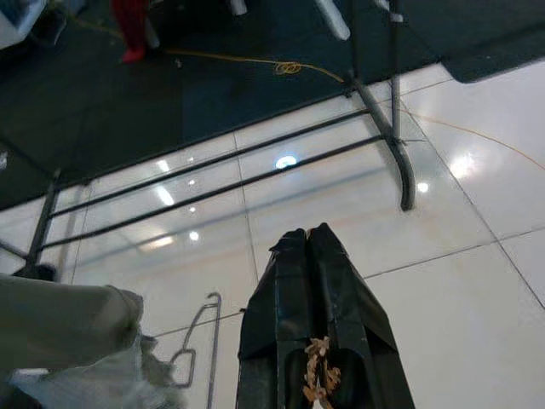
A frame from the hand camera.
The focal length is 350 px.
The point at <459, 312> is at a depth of 70.3 cm.
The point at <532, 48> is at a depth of 103.9 cm.
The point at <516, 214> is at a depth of 78.7 cm.
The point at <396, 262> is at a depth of 78.9 cm.
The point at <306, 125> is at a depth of 109.6 cm.
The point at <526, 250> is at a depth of 73.8 cm.
